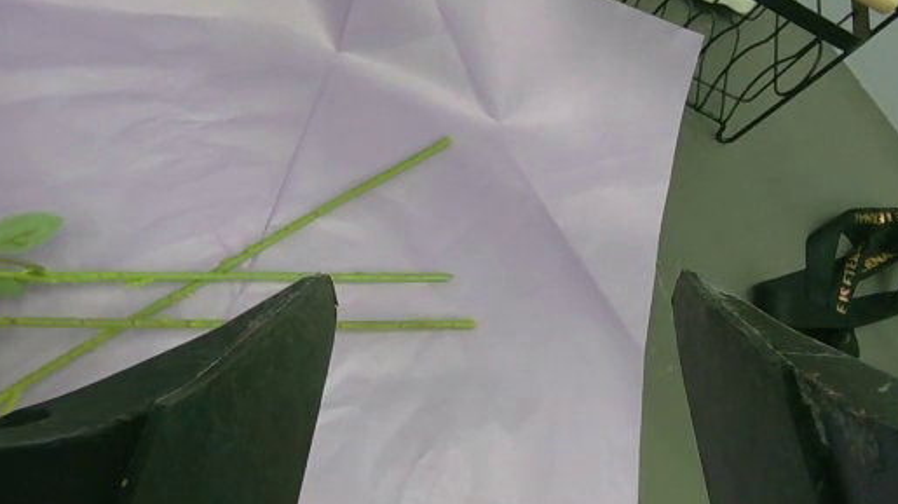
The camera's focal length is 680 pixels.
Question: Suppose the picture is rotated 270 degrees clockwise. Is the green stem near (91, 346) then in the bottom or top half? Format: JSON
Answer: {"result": "bottom"}

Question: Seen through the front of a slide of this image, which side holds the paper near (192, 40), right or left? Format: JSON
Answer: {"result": "left"}

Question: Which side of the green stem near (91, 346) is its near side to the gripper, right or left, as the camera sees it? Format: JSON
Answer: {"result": "right"}

